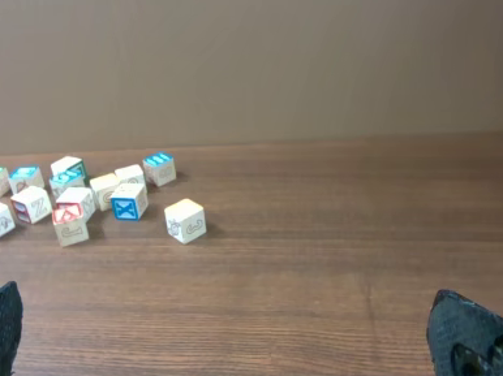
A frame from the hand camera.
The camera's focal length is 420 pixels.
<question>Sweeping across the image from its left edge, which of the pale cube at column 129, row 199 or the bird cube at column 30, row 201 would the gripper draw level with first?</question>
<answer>The bird cube.</answer>
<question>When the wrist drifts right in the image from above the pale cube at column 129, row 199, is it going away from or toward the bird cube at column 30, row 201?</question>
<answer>Away from.</answer>
